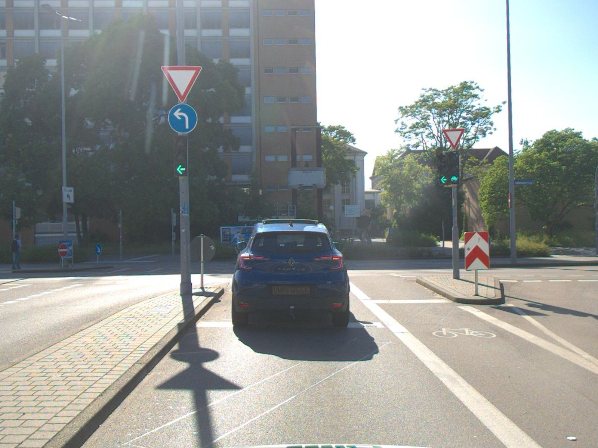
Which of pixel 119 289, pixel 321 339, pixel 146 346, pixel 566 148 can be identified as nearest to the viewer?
pixel 146 346

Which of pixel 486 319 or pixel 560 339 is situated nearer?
pixel 560 339

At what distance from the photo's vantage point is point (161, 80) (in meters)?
12.5

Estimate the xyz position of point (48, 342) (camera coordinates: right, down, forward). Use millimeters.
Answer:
(-3271, 1480, 7905)

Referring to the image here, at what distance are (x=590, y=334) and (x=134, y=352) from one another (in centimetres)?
619

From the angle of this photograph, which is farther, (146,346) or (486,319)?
(486,319)

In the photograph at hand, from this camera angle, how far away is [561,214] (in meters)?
44.4

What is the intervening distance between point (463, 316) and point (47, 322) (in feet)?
22.5

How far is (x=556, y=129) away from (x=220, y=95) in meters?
28.1

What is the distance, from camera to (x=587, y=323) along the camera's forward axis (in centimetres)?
939

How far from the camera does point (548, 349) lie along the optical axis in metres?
7.49

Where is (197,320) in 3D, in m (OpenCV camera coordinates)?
(-1.61, 1.45, 9.57)

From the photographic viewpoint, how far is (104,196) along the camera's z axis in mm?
48119

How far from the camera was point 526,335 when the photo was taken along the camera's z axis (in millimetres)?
8372

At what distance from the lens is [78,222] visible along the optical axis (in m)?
55.1

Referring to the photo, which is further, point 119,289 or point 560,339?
point 119,289

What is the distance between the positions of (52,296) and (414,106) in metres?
56.6

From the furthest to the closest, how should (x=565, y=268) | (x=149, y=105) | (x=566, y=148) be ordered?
1. (x=149, y=105)
2. (x=566, y=148)
3. (x=565, y=268)

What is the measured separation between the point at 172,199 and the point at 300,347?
143 ft

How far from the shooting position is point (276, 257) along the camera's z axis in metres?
8.46

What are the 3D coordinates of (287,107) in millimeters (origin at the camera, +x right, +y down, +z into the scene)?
(-1508, -14414, 78443)

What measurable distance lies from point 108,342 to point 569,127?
46.1m

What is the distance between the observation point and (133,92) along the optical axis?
49503 millimetres
